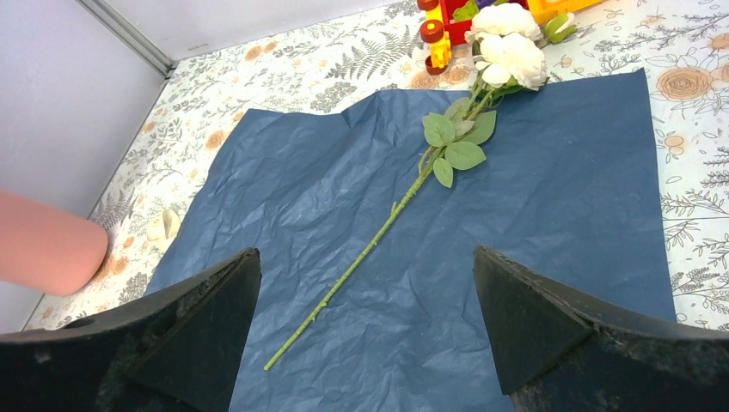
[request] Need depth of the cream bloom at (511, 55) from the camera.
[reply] Depth: 37.2 cm.
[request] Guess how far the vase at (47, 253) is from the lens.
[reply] Its depth is about 52.1 cm.
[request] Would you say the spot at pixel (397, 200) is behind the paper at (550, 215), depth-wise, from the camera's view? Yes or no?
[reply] yes
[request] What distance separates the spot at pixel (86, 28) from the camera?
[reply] The spot at pixel (86, 28) sits about 71.2 cm away.
